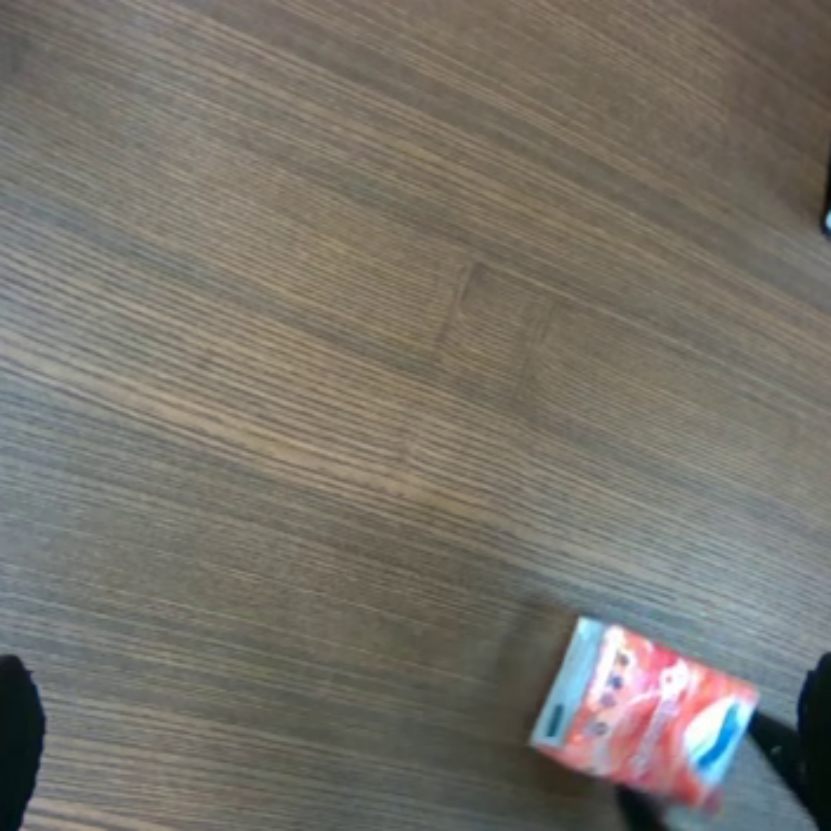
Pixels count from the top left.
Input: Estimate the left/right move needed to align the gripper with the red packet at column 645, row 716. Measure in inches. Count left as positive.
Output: -3.1
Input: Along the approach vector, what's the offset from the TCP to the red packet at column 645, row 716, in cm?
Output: 13.0
